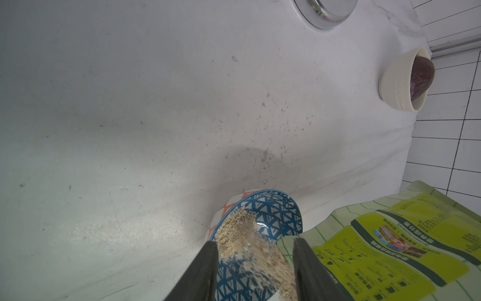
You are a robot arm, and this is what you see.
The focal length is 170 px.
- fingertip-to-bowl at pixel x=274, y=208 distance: 12cm.
